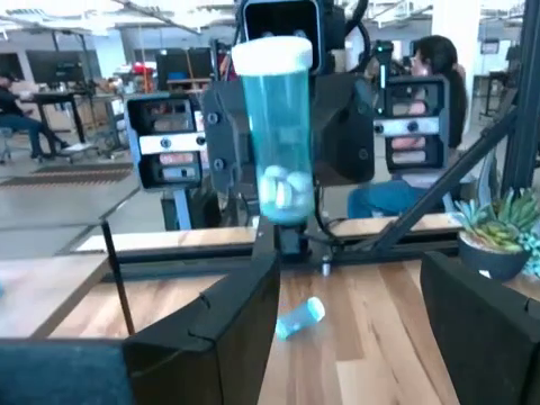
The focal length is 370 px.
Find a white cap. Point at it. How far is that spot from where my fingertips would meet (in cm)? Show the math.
Where the fingertips would meet: at (357, 269), depth: about 11.0 cm
White cap: at (272, 55), depth: about 11.7 cm
Ahead = object depth - fingertip depth = 11.7 - 11.0 = 0.7 cm
Right of the fingertips: about -2.7 cm
Down from the fingertips: about -6.7 cm
Total distance = sqrt(ahead^2 + right^2 + down^2) = sqrt(0.7^2 + (-2.7)^2 + (-6.7)^2) = 7.3 cm
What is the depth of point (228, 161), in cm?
19.5
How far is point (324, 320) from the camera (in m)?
0.458
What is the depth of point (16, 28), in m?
4.394
